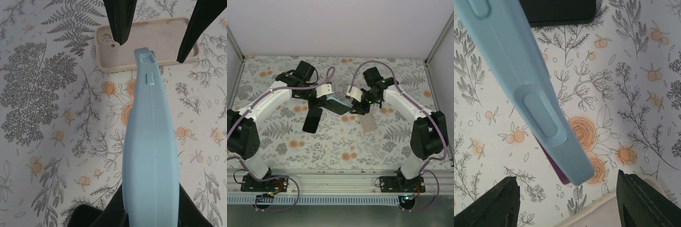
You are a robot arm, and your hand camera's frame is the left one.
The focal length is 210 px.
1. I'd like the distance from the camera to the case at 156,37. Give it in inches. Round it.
12 in from the camera.
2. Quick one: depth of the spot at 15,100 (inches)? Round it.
Depth: 12 in.
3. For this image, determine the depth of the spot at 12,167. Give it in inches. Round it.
Depth: 11 in.
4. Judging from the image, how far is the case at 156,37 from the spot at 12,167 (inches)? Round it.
Close to 11 in.
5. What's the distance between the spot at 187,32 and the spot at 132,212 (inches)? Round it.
~5 in
